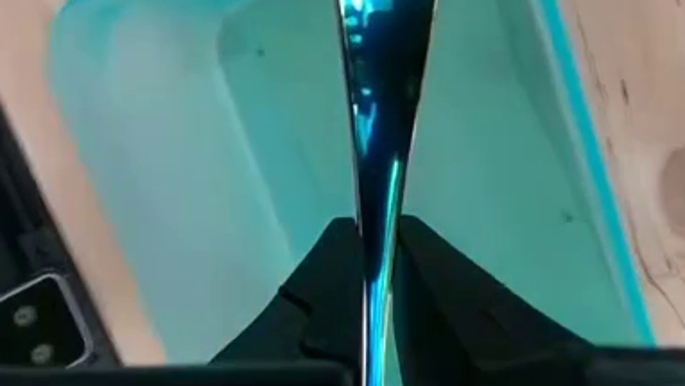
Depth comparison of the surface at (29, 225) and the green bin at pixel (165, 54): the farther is the surface at (29, 225).
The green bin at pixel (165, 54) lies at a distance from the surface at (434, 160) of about 10.4 cm.
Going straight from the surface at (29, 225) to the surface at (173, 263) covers 7.3 cm.
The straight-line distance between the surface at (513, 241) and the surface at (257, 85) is 10.0 cm.
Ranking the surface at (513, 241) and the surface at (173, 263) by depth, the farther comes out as the surface at (173, 263).
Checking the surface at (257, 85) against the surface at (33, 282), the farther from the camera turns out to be the surface at (33, 282).
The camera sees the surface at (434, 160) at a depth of 18.9 cm.
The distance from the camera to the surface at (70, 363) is 25.0 cm.
